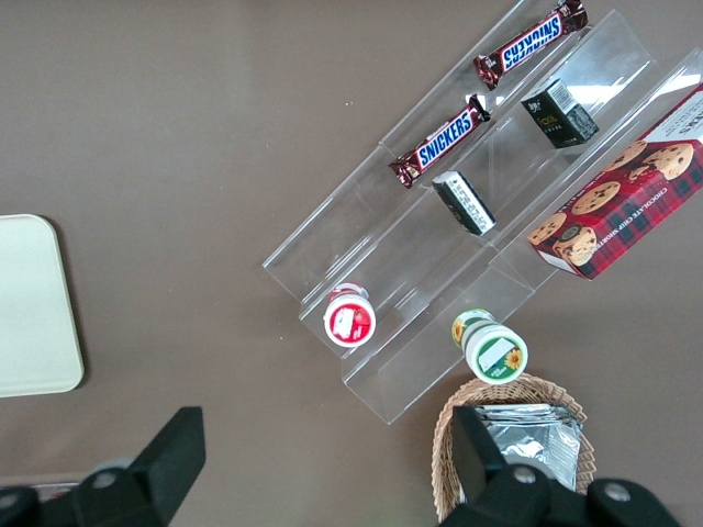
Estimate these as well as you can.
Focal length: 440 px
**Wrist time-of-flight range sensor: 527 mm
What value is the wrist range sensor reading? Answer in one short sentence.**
The wrist range sensor reads 527 mm.

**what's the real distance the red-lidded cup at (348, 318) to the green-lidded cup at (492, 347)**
Estimated: 13.3 cm.

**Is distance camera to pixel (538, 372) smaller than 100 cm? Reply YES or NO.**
YES.

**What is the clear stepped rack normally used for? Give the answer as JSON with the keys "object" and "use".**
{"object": "clear stepped rack", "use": "displaying small items on tiers"}

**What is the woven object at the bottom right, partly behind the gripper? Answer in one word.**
Basket

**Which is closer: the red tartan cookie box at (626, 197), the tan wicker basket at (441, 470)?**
The red tartan cookie box, by the look of it.

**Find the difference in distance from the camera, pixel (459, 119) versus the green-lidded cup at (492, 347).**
The gap is 11.0 cm.

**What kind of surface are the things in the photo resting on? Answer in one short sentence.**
They are on a smooth, plain grayish-brown surface.

